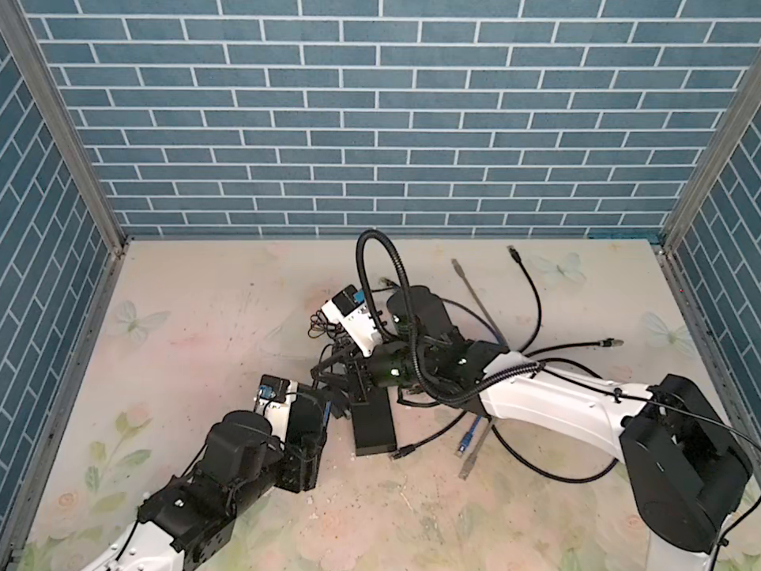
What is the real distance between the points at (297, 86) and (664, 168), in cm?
72.8
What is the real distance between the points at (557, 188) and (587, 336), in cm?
30.6
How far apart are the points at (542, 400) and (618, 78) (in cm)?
67.9
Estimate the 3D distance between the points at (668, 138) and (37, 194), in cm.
114.1
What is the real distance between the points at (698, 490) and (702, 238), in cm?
84.4
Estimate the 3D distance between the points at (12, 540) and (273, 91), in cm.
82.9
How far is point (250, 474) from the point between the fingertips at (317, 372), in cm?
21.2
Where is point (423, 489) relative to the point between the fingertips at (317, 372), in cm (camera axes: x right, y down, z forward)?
15.9, 18.8, 6.1
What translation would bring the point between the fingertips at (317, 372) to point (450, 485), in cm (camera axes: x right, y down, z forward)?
20.0, 18.5, 6.7
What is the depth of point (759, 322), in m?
1.000
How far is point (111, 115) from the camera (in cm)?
104.2
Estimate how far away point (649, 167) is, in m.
1.141
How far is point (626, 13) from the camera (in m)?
0.912
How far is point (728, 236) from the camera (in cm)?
108.6
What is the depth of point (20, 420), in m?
0.940
